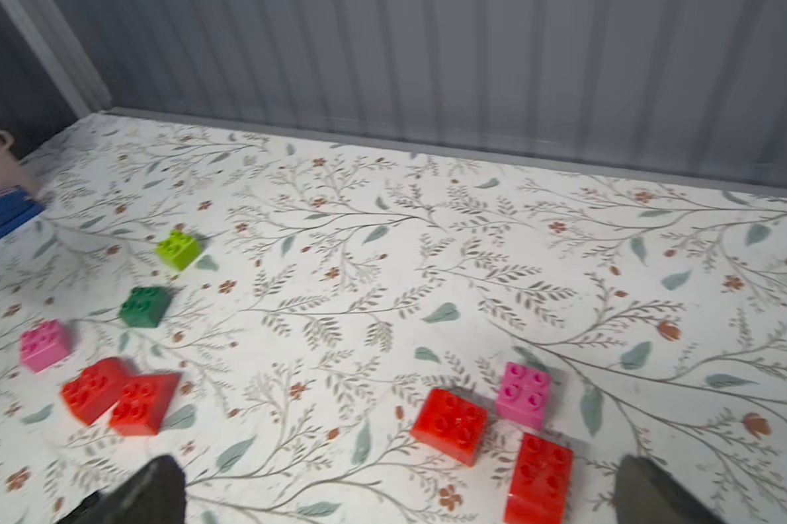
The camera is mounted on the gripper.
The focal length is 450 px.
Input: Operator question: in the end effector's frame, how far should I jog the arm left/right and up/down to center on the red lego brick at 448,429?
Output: right 2.7 centimetres and down 15.7 centimetres
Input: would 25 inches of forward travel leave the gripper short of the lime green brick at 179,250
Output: no
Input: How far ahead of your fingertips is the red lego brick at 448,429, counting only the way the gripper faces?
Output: 14.9 centimetres
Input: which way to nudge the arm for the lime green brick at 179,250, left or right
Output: left
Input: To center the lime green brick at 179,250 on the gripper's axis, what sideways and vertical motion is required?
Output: left 23.9 centimetres and down 13.8 centimetres
